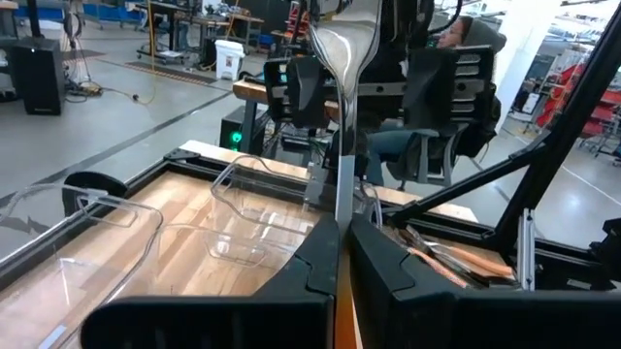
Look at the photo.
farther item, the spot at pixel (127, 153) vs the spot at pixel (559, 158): spot at pixel (127, 153)
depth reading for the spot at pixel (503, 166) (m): 0.59
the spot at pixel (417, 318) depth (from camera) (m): 0.05
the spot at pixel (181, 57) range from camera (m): 5.43
